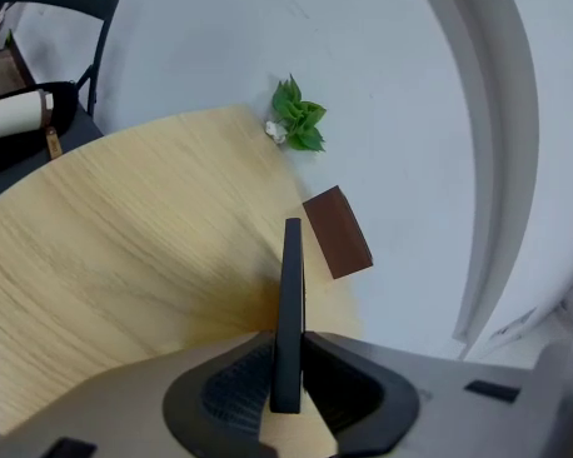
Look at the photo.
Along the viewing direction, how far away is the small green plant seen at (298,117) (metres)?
0.446 metres.

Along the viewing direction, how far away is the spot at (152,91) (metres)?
0.464 metres.

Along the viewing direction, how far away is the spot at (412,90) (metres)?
0.434 metres.

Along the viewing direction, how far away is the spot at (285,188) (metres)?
0.429 metres.

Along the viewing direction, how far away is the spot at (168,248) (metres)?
0.126 metres.

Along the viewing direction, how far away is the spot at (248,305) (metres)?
0.171 metres.

